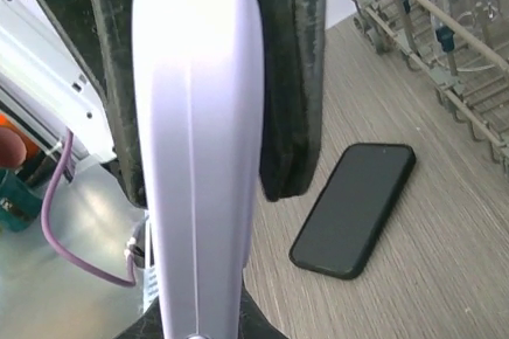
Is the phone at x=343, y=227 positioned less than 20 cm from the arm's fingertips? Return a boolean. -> false
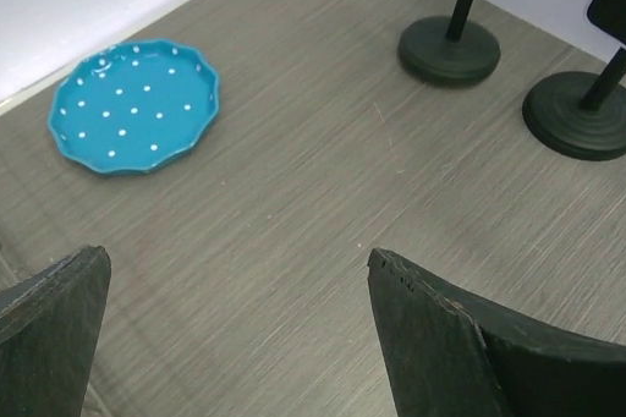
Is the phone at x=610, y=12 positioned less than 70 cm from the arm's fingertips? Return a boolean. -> true
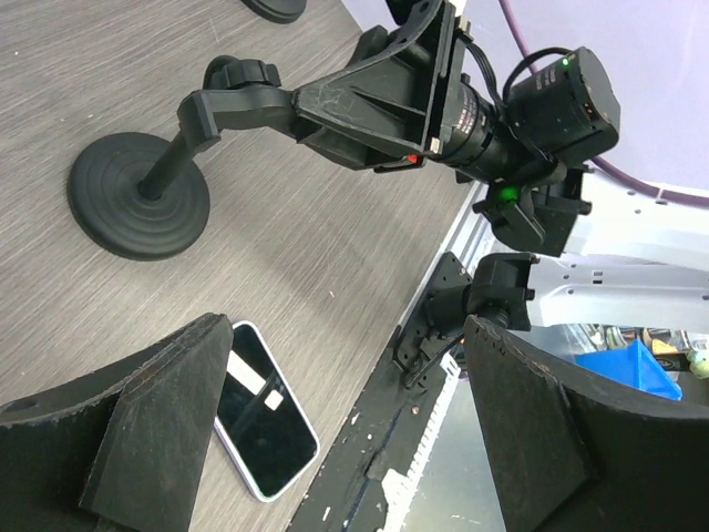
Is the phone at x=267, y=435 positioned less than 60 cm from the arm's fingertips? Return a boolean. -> true
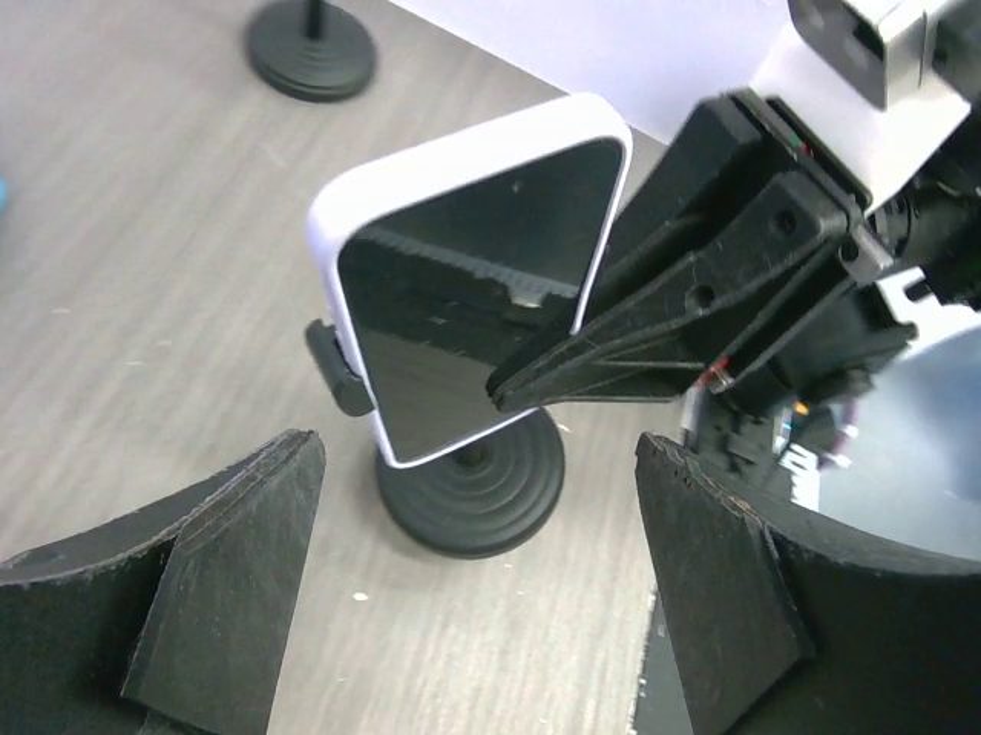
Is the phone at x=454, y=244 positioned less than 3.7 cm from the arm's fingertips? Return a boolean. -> false
